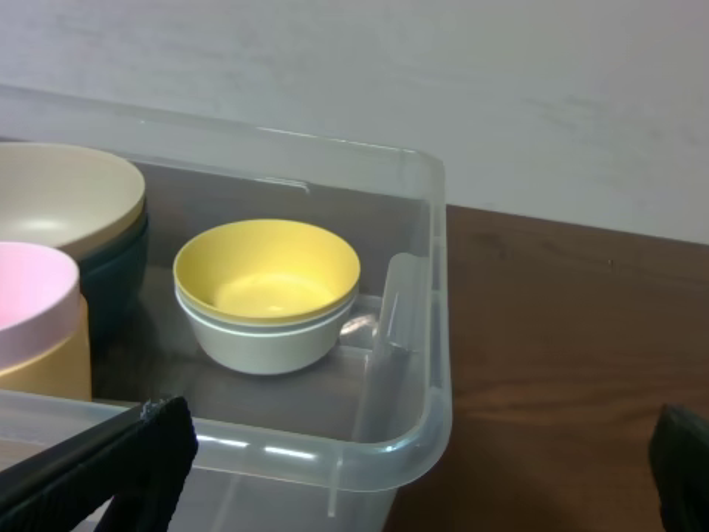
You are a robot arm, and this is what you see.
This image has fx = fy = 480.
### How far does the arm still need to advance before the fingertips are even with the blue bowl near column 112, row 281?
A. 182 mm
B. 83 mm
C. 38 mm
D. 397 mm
A. 182 mm

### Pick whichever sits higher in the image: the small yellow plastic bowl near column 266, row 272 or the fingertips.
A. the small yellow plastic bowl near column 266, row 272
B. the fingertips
A. the small yellow plastic bowl near column 266, row 272

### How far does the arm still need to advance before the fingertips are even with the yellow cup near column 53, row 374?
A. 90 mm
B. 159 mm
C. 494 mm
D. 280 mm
A. 90 mm

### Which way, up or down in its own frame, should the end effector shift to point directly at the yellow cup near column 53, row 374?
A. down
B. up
A. down

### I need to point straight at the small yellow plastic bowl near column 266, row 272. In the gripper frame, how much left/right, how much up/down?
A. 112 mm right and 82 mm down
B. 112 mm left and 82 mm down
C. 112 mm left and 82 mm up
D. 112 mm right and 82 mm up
B. 112 mm left and 82 mm down

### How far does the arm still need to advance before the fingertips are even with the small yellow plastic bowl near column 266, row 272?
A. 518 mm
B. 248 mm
B. 248 mm

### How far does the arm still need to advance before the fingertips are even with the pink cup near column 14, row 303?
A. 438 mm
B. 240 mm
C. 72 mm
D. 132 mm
D. 132 mm

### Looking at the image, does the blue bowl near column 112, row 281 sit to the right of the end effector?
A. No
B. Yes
A. No

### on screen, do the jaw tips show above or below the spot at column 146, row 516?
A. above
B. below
A. above

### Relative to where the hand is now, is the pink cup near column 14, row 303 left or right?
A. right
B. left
B. left

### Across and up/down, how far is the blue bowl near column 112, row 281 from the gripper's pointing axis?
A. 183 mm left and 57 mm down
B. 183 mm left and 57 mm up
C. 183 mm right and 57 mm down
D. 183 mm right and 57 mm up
A. 183 mm left and 57 mm down

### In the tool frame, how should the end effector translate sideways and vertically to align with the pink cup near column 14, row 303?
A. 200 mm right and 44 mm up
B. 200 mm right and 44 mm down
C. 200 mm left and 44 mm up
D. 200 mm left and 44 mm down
D. 200 mm left and 44 mm down

